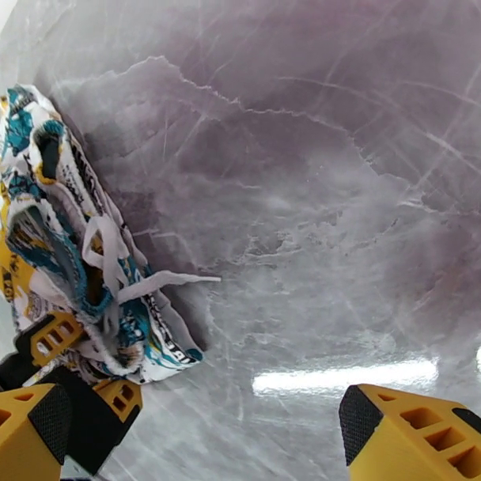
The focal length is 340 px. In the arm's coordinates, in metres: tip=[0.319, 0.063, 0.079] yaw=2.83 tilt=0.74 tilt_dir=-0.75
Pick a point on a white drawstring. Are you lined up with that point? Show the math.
White drawstring: pixel (179, 278)
Spot straight below the gripper: (308, 328)
Offset right in the image ≈ -0.077 m
Offset up in the image ≈ 0.012 m
Image right, in the arm's axes = (cos(yaw), sin(yaw)) = (cos(2.83), sin(2.83)) = (-0.952, 0.307)
Image up, in the arm's axes = (-sin(yaw), cos(yaw)) = (-0.307, -0.952)
Move = offset right × image right + offset up × image up = -0.077 × (-0.952, 0.307) + 0.012 × (-0.307, -0.952) = (0.070, -0.035) m
Target = tip + move = (0.319, 0.063) + (0.070, -0.035) = (0.389, 0.028) m
Distance to move = √(0.070² + (-0.035)²) = 0.078 m
Lined up (within 0.02 m)? 0.078 ≥ 0.02, so no
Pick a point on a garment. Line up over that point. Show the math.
Garment: pixel (36, 237)
Spot straight below the gripper: (308, 328)
Offset right in the image ≈ -0.162 m
Offset up in the image ≈ 0.033 m
Image right, in the arm's axes = (cos(yaw), sin(yaw)) = (cos(2.83), sin(2.83)) = (-0.952, 0.307)
Image up, in the arm's axes = (-sin(yaw), cos(yaw)) = (-0.307, -0.952)
Move = offset right × image right + offset up × image up = -0.162 × (-0.952, 0.307) + 0.033 × (-0.307, -0.952) = (0.144, -0.081) m
Target = tip + move = (0.319, 0.063) + (0.144, -0.081) = (0.463, -0.018) m
Distance to move = √(0.144² + (-0.081)²) = 0.165 m
Lined up before the move (within 0.02 m)? 0.165 ≥ 0.02, so no
